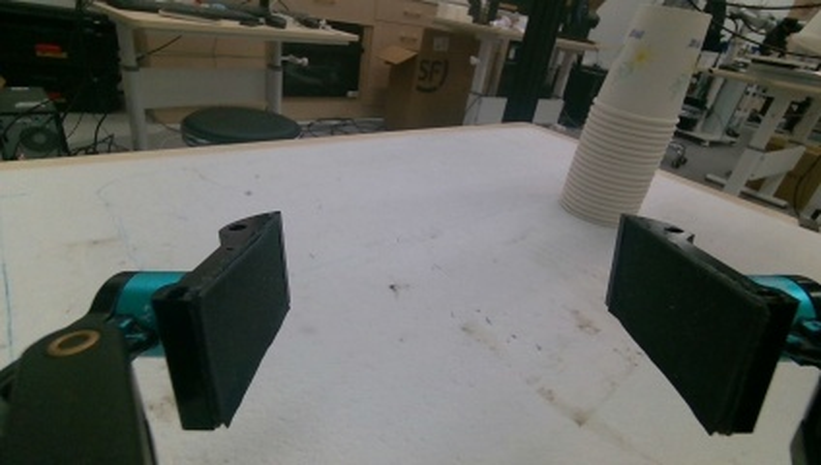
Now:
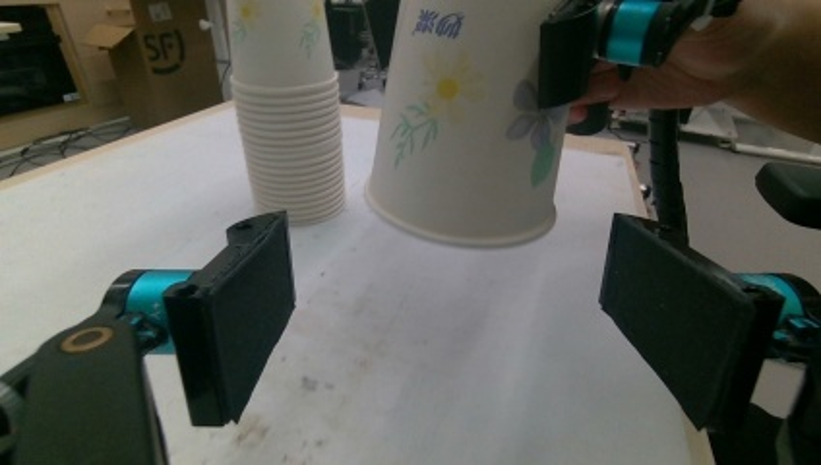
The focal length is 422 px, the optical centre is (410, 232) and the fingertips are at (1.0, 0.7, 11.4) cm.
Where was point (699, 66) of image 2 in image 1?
out of view
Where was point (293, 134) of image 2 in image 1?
[628, 152]
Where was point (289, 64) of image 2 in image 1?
[652, 100]
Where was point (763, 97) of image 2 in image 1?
out of view
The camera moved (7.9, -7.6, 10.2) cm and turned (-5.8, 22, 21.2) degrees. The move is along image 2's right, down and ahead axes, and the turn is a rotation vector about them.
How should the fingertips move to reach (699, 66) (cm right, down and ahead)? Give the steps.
Same point in image 1: out of view, so can't triangulate
Estimated depth: about 20.2 cm
Right of the camera: about 14.0 cm
Down from the camera: about -8.0 cm
From the fingertips = (right, down, depth) - fingertips = (14.0, -8.0, 20.2) - (1.0, 0.7, 11.4) = (13.0, -8.7, 8.8) cm
Between the fingers? no
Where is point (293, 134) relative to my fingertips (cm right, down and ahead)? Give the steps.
Same point in image 1: (628, 152)
Lens distortion: small
Without the rotation = (628, 152) rotated by (5.8, -22, -21.2) degrees = (409, 76)
Shift in x = 409 - 293 = 116 px
Pixels from centre = 409 - 410 = -1 px
Depth = (focal length * move right - pixels from centre * move ahead) / shift = (422 * 7.9 - (-1) * 10.2) / 116 = (3333.8 - (-10.2)) / 116 = 3344 / 116 = 28.8 cm
Right of the camera = (x - centre x) * depth / focal length = (293 - 410) * 28.8 / 422 = -8.0 cm
Down from the camera = (y - centre y) * depth / focal length = (134 - 232) * 28.8 / 422 = -6.7 cm
From the fingertips = (right, down, depth) - fingertips = (-8.0, -6.7, 28.8) - (1.0, 0.7, 11.4) = (-9.0, -7.4, 17.4) cm
Between the fingers? no
